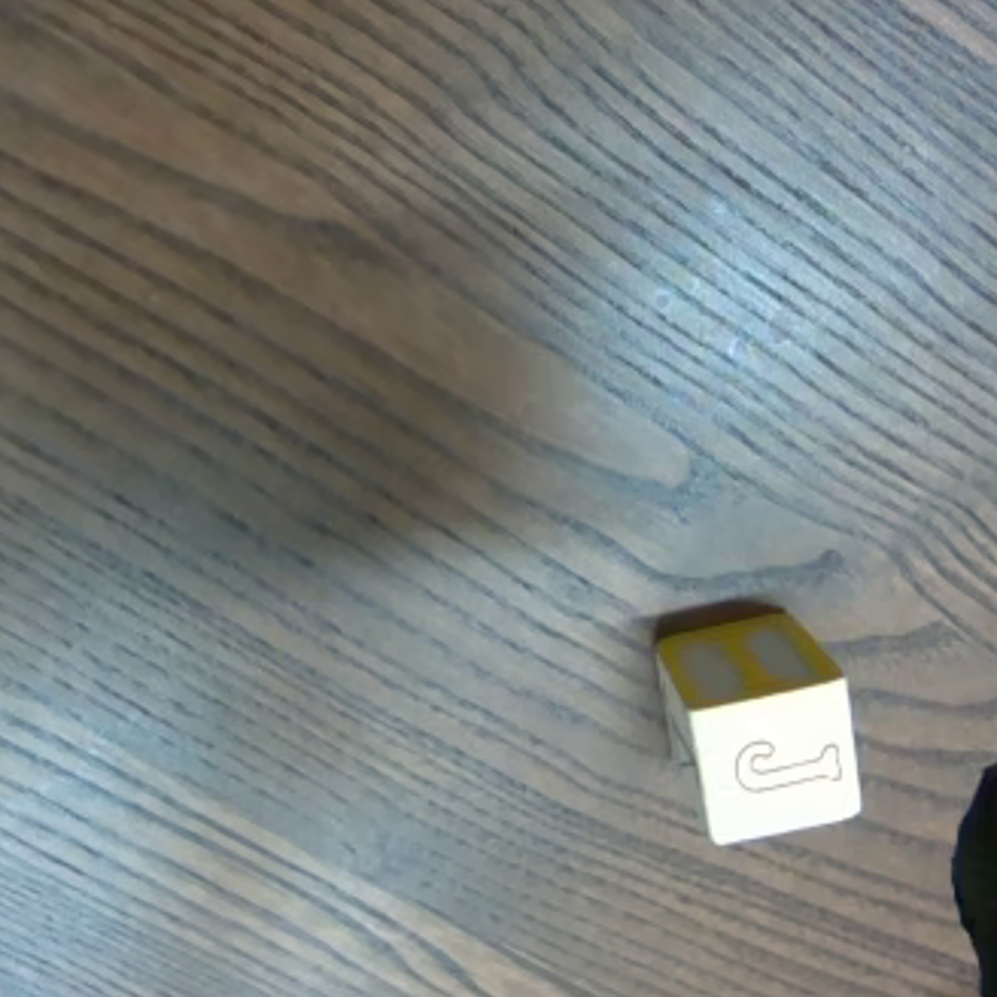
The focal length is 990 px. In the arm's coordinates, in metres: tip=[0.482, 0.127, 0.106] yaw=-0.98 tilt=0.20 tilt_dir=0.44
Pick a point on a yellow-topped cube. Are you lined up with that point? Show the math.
Yellow-topped cube: pixel (758, 718)
Where the gripper would land: (413, 498)
Error right in the image ≈ 0.063 m
Error up in the image ≈ -0.033 m
Image right, in the arm's axes = (cos(yaw), sin(yaw)) = (cos(-0.98), sin(-0.98)) = (0.557, -0.830)
Image up, in the arm's axes = (-sin(yaw), cos(yaw)) = (0.830, 0.557)
Move = error right × image right + error up × image up = 0.063 × (0.557, -0.830) + (-0.033) × (0.830, 0.557) = (0.008, -0.071) m
Target = tip + move = (0.482, 0.127) + (0.008, -0.071) = (0.490, 0.056) m
Distance to move = √(0.008² + (-0.071)²) = 0.071 m
Lined up (within 0.02 m)? 0.071 ≥ 0.02, so no
